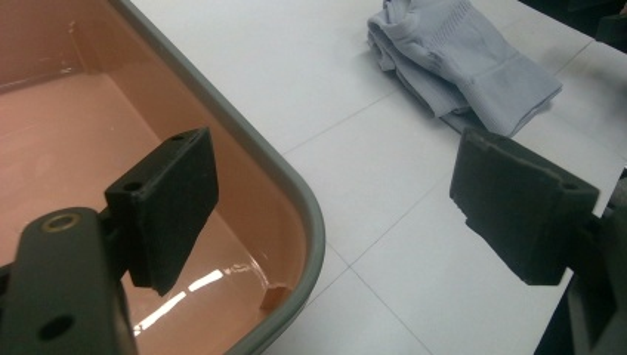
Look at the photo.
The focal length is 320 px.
The z-distance from the camera to point (42,178) is 19.1 cm.
Point (522,315) and point (42,178) sit about 30.8 cm from each other.
Point (550,221) sits 7.0 cm from the camera.
The direct distance between point (550,221) and point (89,127) works out to 25.8 cm.
In the comparison between point (261,126) and point (123,266), the closer to the camera is point (123,266).
The camera is separated from point (391,176) by 24.7 cm.
Point (522,315) sits 20.1 cm from the camera.
